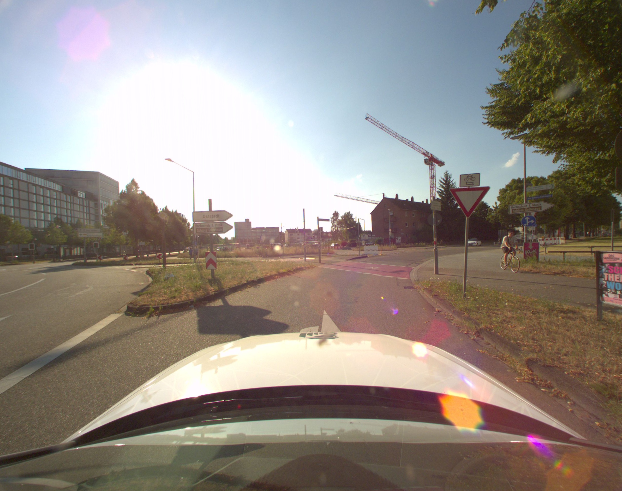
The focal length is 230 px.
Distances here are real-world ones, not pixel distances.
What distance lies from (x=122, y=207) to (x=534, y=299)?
2119 inches

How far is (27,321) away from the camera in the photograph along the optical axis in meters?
4.94

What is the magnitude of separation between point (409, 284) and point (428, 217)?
4.27 metres

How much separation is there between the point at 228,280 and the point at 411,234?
54.1 m

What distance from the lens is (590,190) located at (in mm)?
9055

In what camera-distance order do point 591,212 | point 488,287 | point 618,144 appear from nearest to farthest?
point 618,144 < point 488,287 < point 591,212

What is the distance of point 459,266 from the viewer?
41.0 feet

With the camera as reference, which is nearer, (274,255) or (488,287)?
(488,287)

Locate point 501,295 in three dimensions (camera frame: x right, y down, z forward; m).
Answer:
(4.61, 1.24, 5.77)

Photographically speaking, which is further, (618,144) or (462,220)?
(462,220)

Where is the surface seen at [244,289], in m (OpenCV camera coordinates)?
(-2.43, 1.54, 8.01)

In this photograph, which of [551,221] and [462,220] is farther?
[462,220]

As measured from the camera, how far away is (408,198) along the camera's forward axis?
70.8m

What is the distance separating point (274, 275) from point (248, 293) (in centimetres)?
351

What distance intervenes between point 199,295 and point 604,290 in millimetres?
8613

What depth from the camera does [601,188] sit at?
8869 millimetres

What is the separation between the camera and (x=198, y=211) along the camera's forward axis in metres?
10.0

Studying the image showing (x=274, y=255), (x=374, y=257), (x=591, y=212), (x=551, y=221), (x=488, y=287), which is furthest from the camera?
(x=591, y=212)

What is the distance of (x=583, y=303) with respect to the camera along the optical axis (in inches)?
199

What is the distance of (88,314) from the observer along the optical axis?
5.46 m

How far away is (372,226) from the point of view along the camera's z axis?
216 feet

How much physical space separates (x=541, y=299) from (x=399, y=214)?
57284 millimetres

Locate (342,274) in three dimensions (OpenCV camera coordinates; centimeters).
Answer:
(131, 143, 1120)
